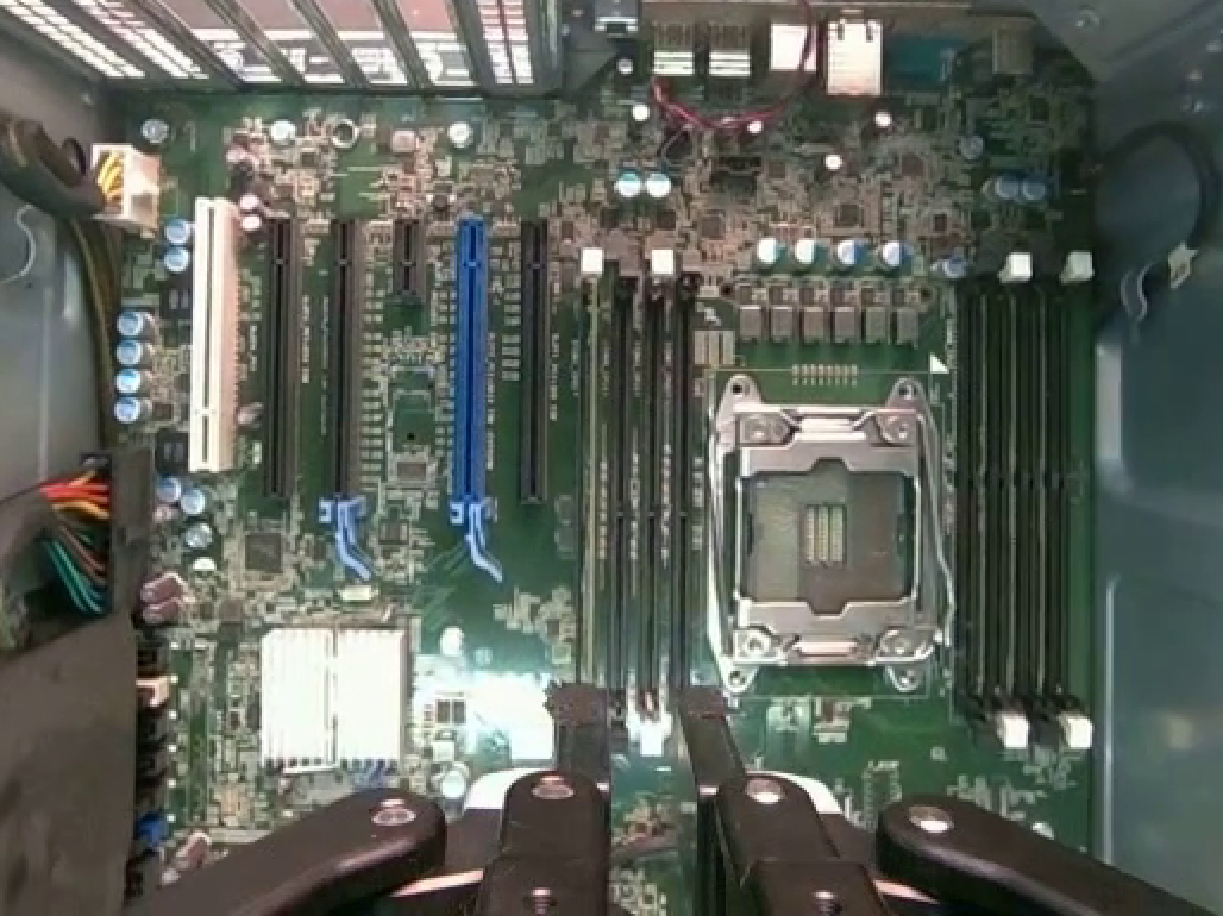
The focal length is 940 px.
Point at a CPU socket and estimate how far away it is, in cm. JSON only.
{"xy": [826, 557], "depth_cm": 30.9}
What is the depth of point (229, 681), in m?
0.305
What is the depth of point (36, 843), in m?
0.230
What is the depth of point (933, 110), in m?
0.317
